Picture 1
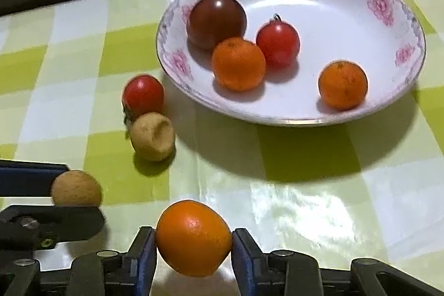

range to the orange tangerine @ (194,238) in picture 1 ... 0.137 meters.
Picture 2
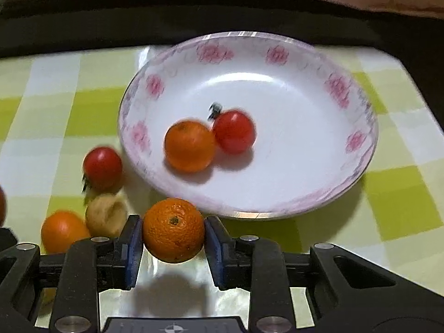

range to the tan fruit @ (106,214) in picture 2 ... 0.202 meters.
